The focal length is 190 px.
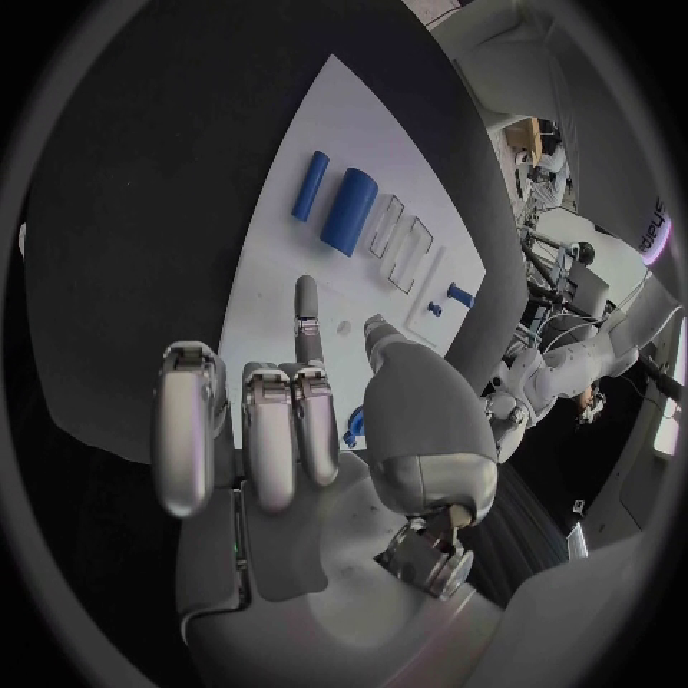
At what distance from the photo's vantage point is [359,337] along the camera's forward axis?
0.25m

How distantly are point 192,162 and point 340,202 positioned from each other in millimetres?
136

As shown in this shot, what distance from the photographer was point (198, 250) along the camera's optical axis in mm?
140

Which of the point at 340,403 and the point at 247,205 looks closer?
the point at 247,205

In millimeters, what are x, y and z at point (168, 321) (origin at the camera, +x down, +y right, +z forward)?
(-18, -176, 150)

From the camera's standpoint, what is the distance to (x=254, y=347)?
197 millimetres

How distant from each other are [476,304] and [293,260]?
0.38 m

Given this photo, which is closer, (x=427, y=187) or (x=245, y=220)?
(x=245, y=220)

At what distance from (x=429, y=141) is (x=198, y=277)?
28.9 centimetres

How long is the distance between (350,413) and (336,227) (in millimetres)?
233

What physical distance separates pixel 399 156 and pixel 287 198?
130 millimetres

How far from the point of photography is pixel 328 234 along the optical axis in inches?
6.33

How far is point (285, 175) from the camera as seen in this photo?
141mm

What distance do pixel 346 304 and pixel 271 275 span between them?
0.290ft

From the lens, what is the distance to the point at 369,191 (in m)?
0.15

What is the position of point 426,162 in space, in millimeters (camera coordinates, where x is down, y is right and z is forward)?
(-179, 106, 183)

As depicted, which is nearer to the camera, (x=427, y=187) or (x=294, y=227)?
(x=294, y=227)

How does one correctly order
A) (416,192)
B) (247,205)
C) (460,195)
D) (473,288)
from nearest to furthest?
1. (247,205)
2. (416,192)
3. (460,195)
4. (473,288)

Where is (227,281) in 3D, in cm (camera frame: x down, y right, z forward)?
(-4.8, -10.9, 16.3)

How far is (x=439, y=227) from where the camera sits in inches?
8.96

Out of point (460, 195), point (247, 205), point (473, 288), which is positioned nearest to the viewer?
point (247, 205)

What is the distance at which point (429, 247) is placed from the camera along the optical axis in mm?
213

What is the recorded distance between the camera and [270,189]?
0.463 ft
